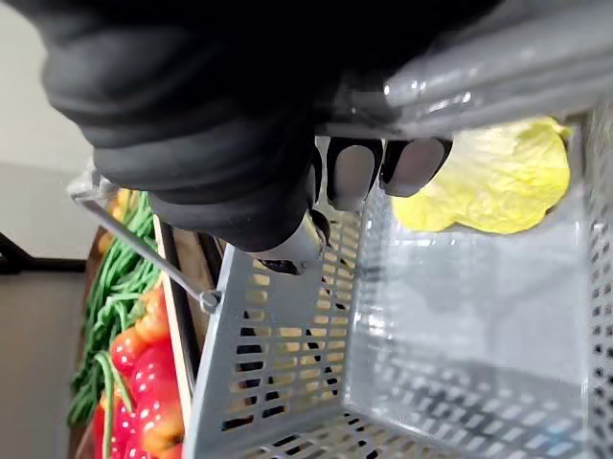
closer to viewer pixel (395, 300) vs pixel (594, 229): Pixel (594, 229)
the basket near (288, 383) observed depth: 255 millimeters
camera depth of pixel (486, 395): 233 millimeters
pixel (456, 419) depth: 241 millimeters
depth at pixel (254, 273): 227 millimeters
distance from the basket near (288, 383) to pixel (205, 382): 82 millimeters
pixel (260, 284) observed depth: 230 millimeters
